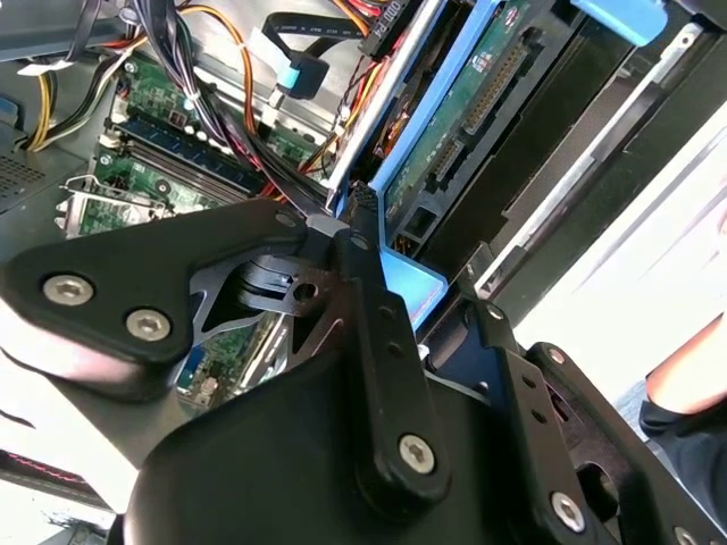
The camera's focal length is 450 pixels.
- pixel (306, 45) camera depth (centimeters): 30
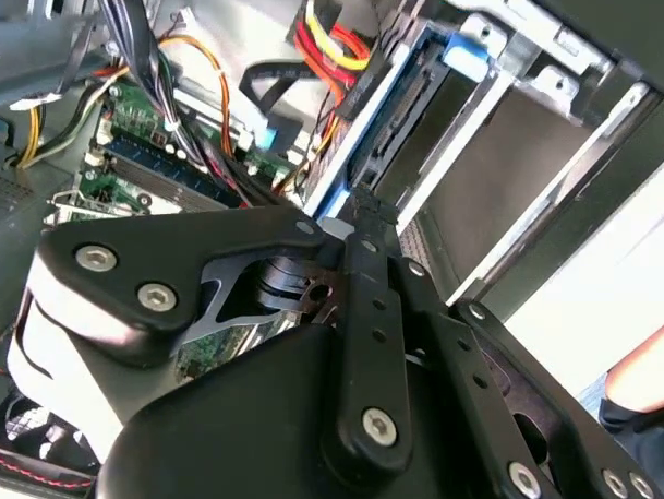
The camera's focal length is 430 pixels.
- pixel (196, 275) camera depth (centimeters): 8
